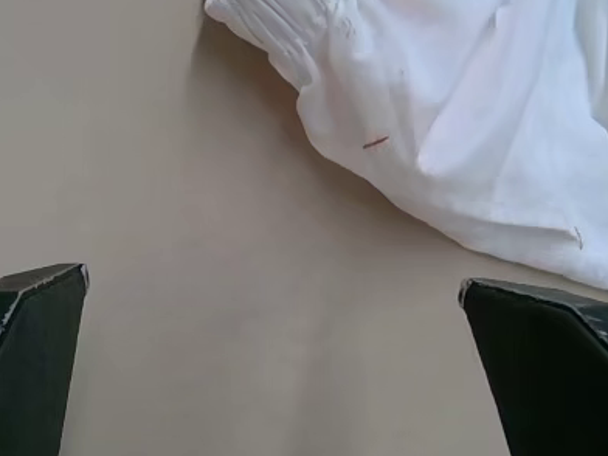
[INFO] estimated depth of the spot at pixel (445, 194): 22.9 cm
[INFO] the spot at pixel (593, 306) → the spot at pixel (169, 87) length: 16.4 cm
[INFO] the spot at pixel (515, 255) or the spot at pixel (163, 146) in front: the spot at pixel (163, 146)
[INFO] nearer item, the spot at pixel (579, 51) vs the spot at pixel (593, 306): the spot at pixel (593, 306)
